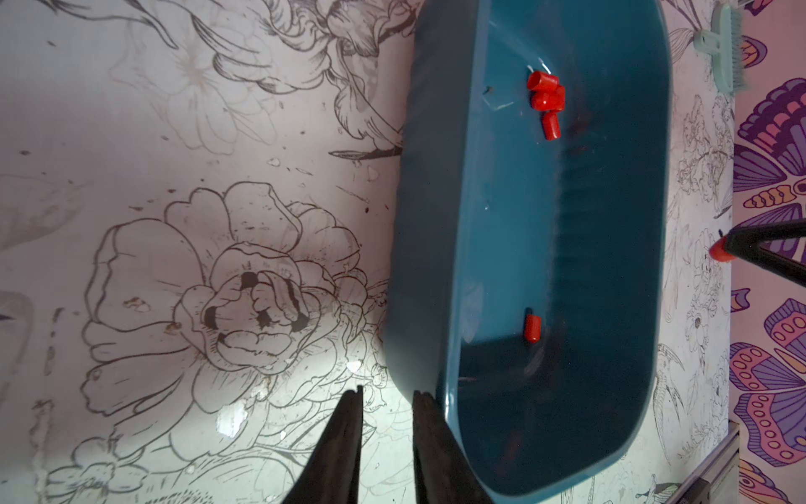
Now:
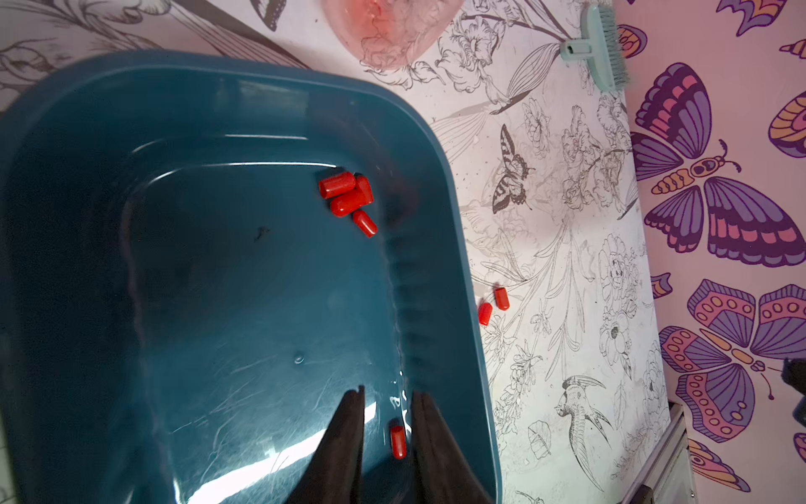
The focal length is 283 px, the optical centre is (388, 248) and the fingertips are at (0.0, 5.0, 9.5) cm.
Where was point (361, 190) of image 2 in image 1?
[559, 95]
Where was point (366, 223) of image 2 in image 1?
[553, 125]
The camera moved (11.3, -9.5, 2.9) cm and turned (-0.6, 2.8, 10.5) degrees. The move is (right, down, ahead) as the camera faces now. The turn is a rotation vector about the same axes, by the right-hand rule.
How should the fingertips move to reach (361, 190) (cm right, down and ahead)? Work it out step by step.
Match in image 1: (559, 95)
Lens distortion: small
With the camera's turn undone = (559, 95) rotated by (0.6, -2.8, -10.5) degrees = (512, 68)
Disparity in x = 512 - 361 = 151 px
Pixels from centre = 512 - 388 = 124 px
Depth = (focal length * move right - pixels from centre * move ahead) / disparity = (283 * 11.3 - 124 * 2.9) / 151 = (3197.9 - 359.6) / 151 = 2838.3 / 151 = 18.8 cm
Right of the camera: about -1.8 cm
Down from the camera: about -3.6 cm
Offset = (right, down, depth) - fingertips = (-1.8, -3.6, 18.8) - (0.0, 5.0, 9.5) = (-1.8, -8.6, 9.3) cm
If I closed now, would that point be between the fingertips? no
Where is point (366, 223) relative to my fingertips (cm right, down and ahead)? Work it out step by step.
Match in image 1: (553, 125)
Lens distortion: small
With the camera's turn undone = (553, 125) rotated by (0.6, -2.8, -10.5) degrees = (511, 98)
Disparity in x = 511 - 366 = 145 px
Pixels from centre = 511 - 388 = 123 px
Depth = (focal length * move right - pixels from centre * move ahead) / disparity = (283 * 11.3 - 123 * 2.9) / 145 = (3197.9 - 356.7) / 145 = 2841.2 / 145 = 19.6 cm
Right of the camera = (x - centre x) * depth / focal length = (366 - 388) * 19.6 / 283 = -1.5 cm
Down from the camera = (y - centre y) * depth / focal length = (223 - 248) * 19.6 / 283 = -1.7 cm
Offset = (right, down, depth) - fingertips = (-1.5, -1.7, 19.6) - (0.0, 5.0, 9.5) = (-1.5, -6.7, 10.1) cm
If I closed now, would that point be between the fingertips? no
